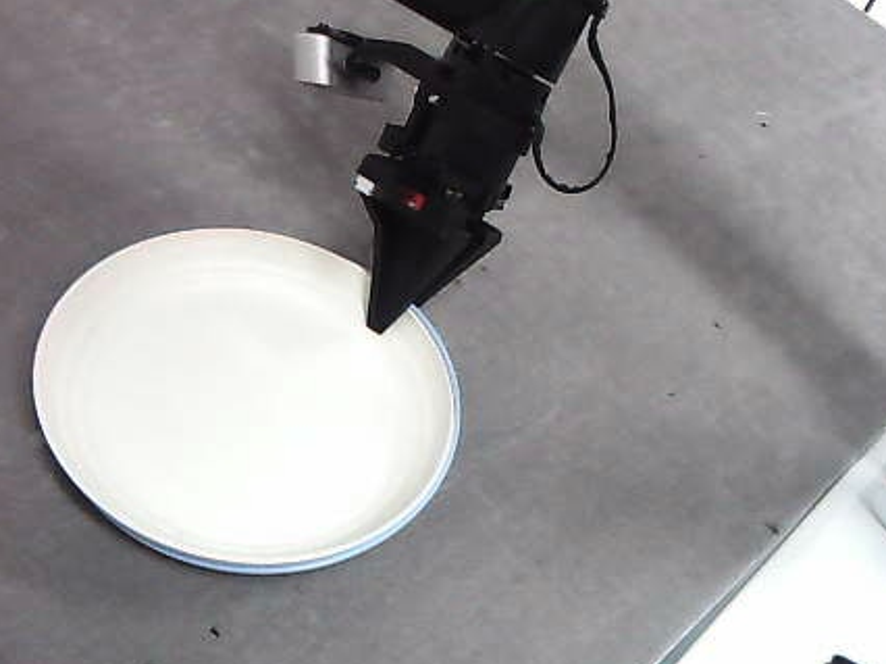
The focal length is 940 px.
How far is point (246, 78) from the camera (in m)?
0.670
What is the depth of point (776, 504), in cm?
57.4
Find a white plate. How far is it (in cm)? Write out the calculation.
Location: (221, 402)
Edges: (53, 313), (435, 489)
Size in the image = √((435 − 53)² + (489 − 313)²) = 421 px
Actual size ≈ 21.5 cm
Distance from the camera = focal length × actual size ÷ size in the image = 940 × 21.5 ÷ 421 = 48.0 cm
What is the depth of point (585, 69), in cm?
78.9
